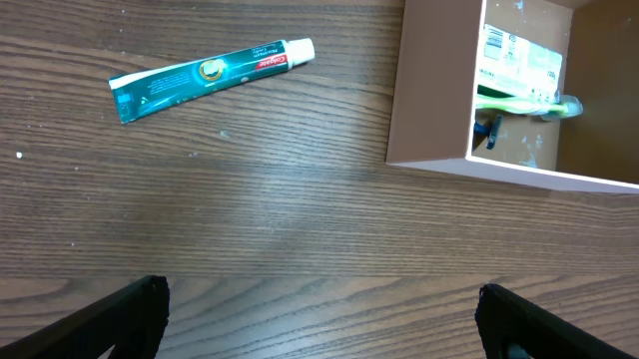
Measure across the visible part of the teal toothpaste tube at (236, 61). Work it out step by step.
Real size ≈ 14.4 cm
Opposite edges: (115, 101), (307, 39)
Apparent size = √((307 - 115)² + (101 - 39)²) = 202 px
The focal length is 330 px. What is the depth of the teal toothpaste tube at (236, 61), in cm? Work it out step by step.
Depth = focal length · real size / apparent size = 330 · 14.4 / 202 = 23.5 cm
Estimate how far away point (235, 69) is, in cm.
23.1
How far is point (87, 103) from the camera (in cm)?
22.5
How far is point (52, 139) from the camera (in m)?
0.220
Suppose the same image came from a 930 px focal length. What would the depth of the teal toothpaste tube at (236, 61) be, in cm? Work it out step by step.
Depth = focal length · real size / apparent size = 930 · 14.4 / 202 = 66.3 cm
